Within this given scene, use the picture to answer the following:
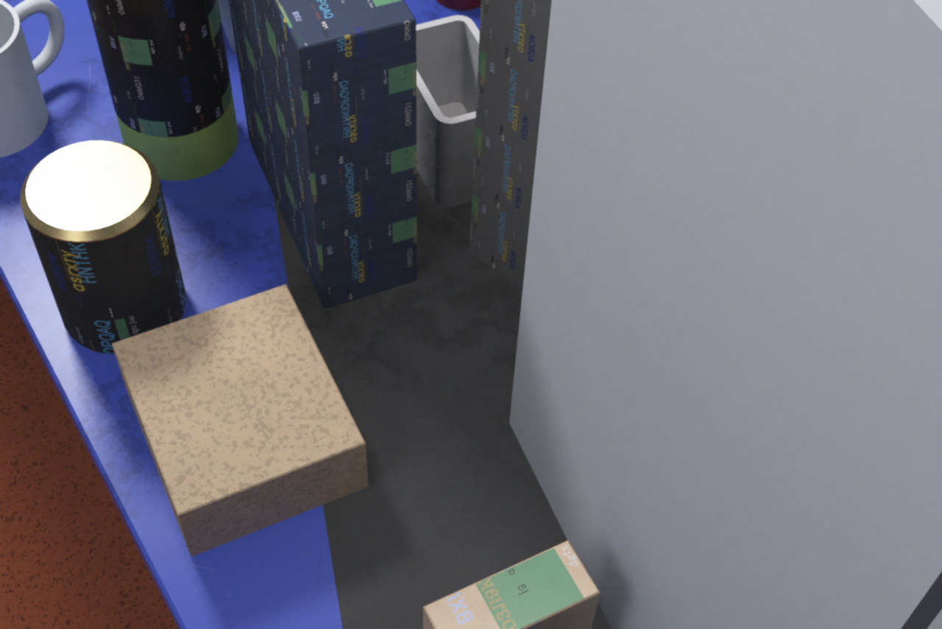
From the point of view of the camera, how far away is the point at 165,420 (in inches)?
26.95

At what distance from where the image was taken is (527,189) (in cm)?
73.9

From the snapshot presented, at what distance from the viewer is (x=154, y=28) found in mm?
751

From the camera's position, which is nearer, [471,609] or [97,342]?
[471,609]

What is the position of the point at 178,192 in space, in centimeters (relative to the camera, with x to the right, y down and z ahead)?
(-19.1, -7.9, 84.6)

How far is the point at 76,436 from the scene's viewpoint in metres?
1.569

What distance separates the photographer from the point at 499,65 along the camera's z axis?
2.248ft

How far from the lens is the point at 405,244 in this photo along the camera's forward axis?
773mm

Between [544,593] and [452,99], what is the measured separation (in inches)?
16.39

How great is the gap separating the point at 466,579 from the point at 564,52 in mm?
304

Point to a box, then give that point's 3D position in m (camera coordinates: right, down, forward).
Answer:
[336,134], at (-0.071, -0.094, 0.681)

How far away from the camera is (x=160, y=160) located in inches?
32.99

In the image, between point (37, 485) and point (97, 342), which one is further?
point (37, 485)

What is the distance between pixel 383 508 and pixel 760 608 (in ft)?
0.903

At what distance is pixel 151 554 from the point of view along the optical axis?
0.689 meters

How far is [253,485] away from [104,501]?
0.920 meters

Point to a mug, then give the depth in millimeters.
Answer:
(22, 74), 832 millimeters

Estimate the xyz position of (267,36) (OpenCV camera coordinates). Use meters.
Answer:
(-0.109, -0.149, 0.694)
